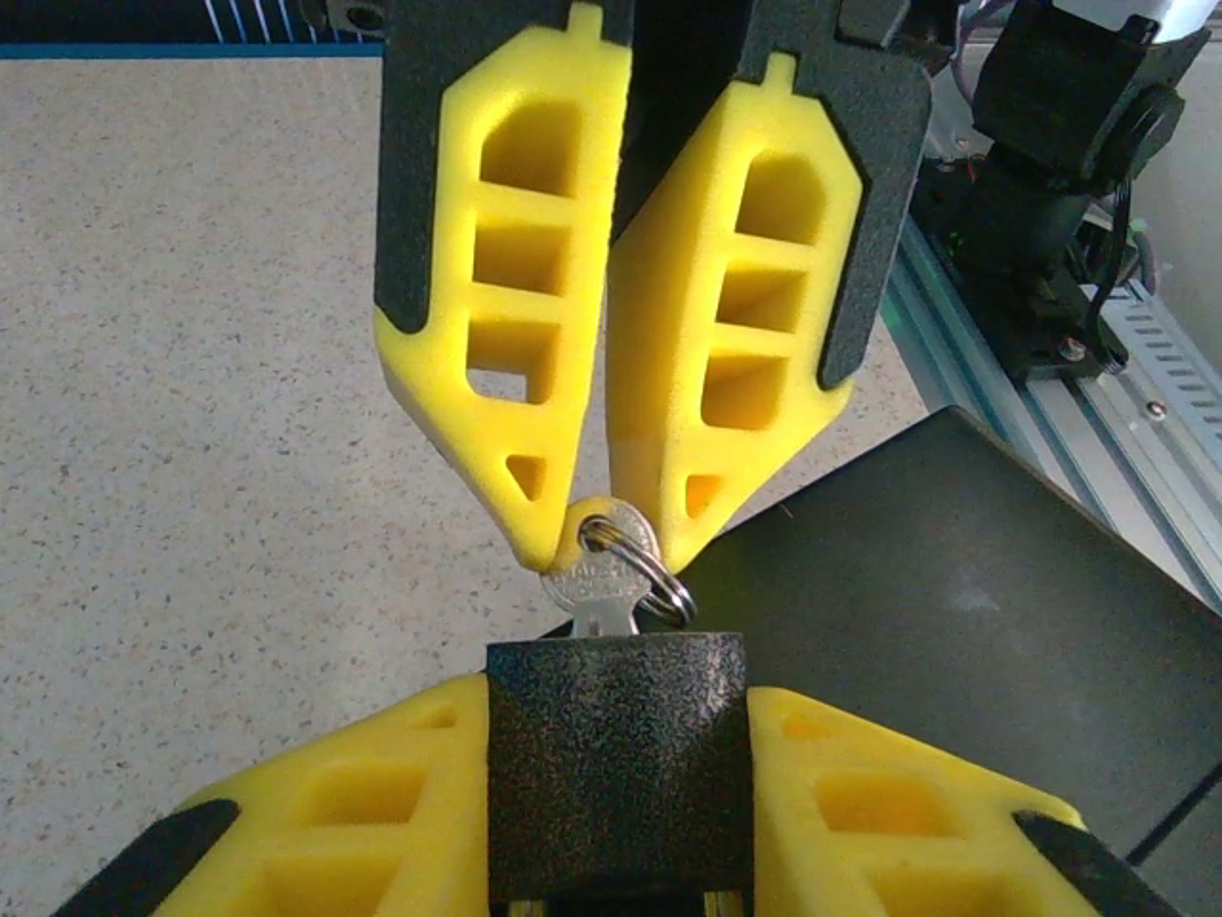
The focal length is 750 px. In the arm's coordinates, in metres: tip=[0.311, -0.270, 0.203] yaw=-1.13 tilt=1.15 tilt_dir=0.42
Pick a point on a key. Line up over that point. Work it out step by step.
Key: at (602, 598)
Spot straight below the gripper: (620, 730)
Offset right in the image ≈ -0.002 m
Offset up in the image ≈ 0.014 m
Image right, in the arm's axes = (cos(yaw), sin(yaw)) = (cos(-1.13), sin(-1.13)) = (0.427, -0.904)
Image up, in the arm's axes = (-sin(yaw), cos(yaw)) = (0.904, 0.427)
Move = offset right · image right + offset up · image up = -0.002 · (0.427, -0.904) + 0.014 · (0.904, 0.427) = (0.012, 0.008) m
Target = tip + move = (0.311, -0.270) + (0.012, 0.008) = (0.323, -0.262) m
Distance to move = √(0.012² + 0.008²) = 0.014 m
Lined up before moving (within 0.02 m)? 0.014 < 0.02, so yes
